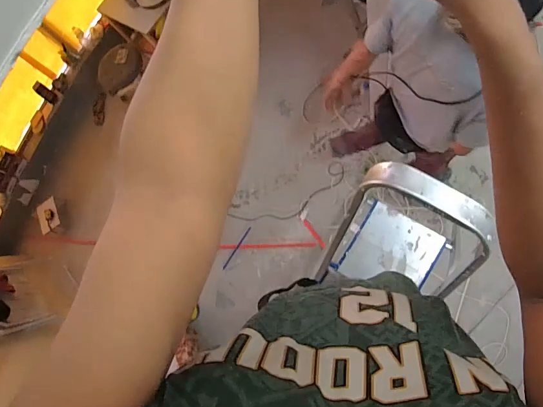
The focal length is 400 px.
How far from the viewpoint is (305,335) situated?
13.09 inches

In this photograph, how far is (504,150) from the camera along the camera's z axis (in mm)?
250

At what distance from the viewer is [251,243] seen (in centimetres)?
258.1

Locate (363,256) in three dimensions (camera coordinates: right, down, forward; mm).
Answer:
(264, 158, 1130)

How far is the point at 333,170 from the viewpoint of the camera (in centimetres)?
251.4

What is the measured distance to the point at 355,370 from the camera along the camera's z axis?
0.942 ft

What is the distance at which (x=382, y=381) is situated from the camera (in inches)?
10.67

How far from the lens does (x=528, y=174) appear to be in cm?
23.7

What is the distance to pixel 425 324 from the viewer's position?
13.98 inches

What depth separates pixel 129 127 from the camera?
0.932ft

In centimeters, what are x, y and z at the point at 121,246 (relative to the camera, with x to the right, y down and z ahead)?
(-9.9, 3.0, 25.0)
